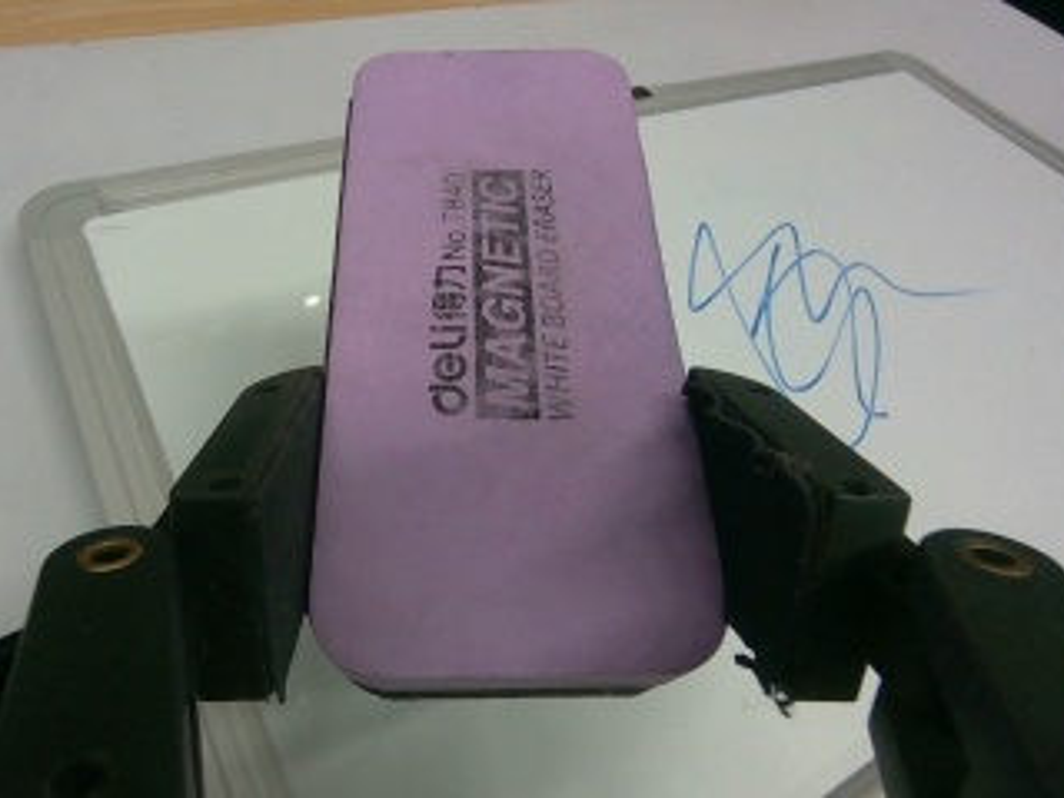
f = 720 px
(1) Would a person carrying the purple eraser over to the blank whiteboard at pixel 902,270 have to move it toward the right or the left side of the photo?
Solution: Right.
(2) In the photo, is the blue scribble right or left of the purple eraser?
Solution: Right.
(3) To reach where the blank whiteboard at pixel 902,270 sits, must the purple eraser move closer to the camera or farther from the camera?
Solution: Farther.
